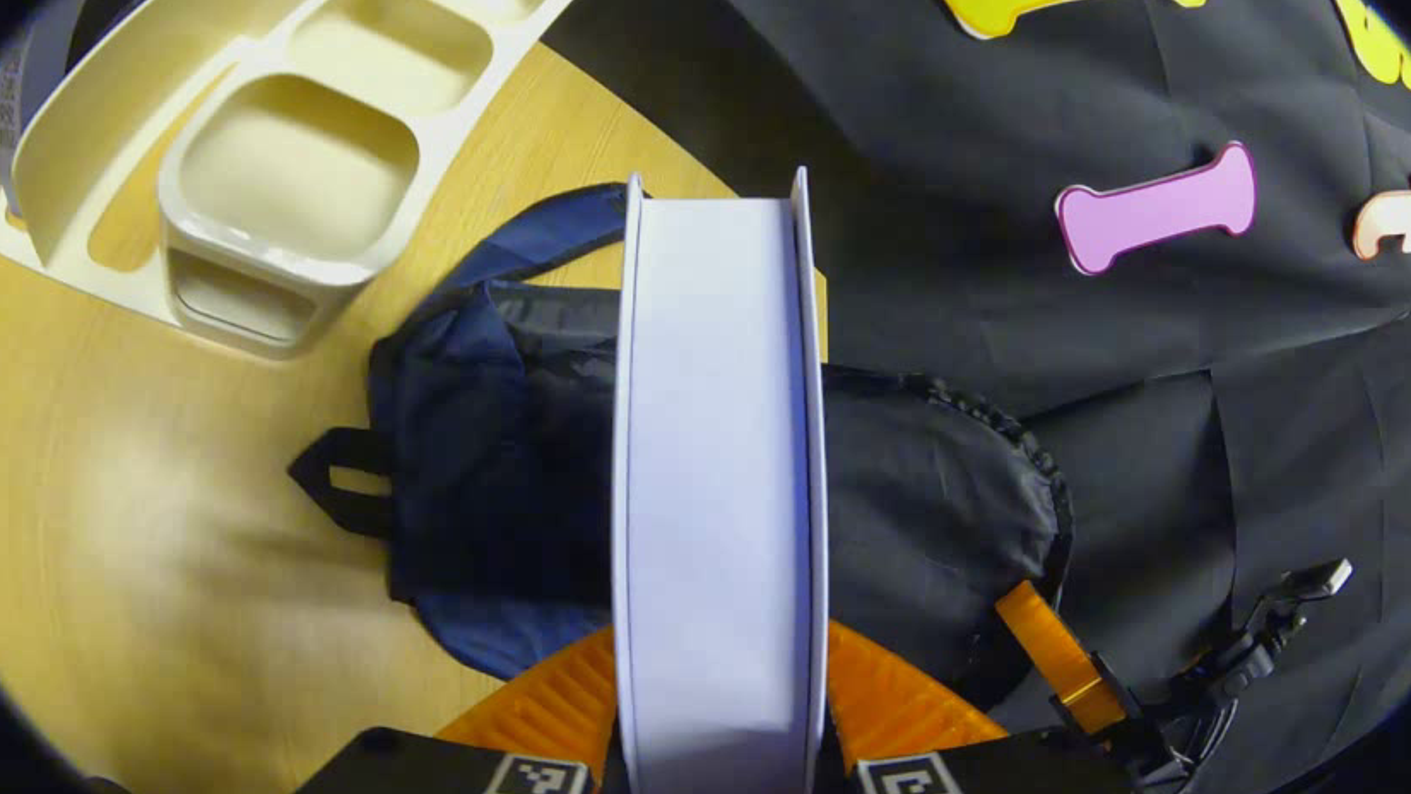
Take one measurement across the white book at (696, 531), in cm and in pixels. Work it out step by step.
Physical span ≈ 3.9 cm
Endpoints: (611, 531), (825, 531)
Span in pixels = 825 - 611 = 214 px
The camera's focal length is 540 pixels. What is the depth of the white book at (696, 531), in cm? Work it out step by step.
Distance from the camera = focal length · physical span / span in pixels = 540 · 3.9 / 214 = 9.8 cm
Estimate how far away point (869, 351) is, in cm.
75.6
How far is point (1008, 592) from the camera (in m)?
0.267
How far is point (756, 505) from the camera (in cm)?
9.6
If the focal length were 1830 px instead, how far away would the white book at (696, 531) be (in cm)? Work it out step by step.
Distance from the camera = focal length · physical span / span in pixels = 1830 · 3.9 / 214 = 33.4 cm
